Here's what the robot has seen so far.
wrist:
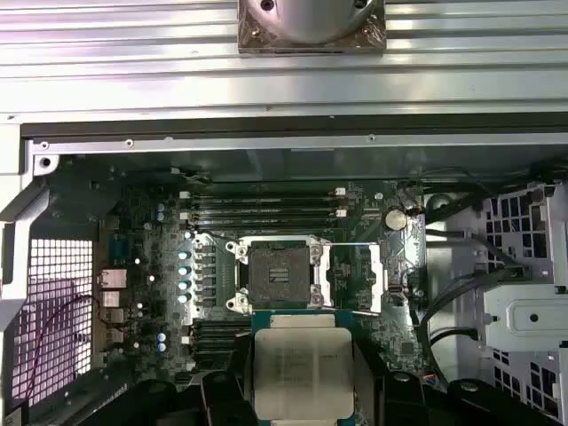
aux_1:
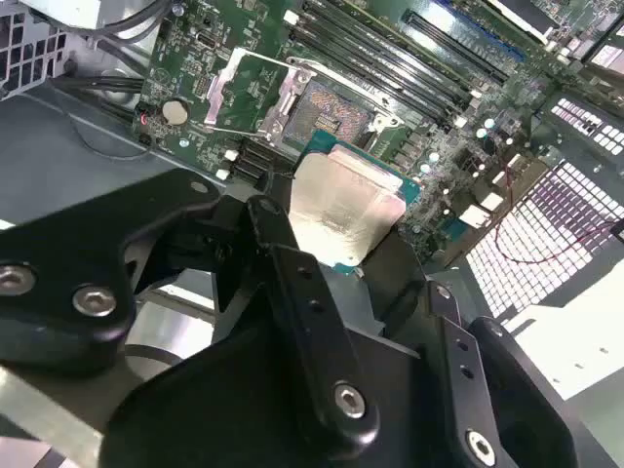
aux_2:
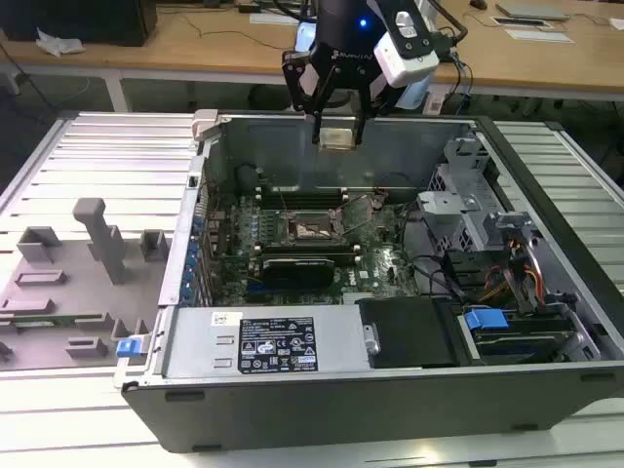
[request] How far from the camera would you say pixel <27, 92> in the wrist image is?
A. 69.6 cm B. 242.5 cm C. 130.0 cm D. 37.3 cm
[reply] D. 37.3 cm
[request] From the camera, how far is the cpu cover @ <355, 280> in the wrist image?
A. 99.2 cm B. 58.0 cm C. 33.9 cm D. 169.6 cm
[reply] C. 33.9 cm
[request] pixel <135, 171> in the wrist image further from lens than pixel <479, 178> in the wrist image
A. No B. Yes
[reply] A. No
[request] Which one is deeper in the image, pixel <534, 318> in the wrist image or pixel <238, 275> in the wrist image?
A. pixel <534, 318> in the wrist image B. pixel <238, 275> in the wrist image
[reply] B. pixel <238, 275> in the wrist image
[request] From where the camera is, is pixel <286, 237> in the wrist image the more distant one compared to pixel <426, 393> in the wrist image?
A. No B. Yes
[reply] B. Yes
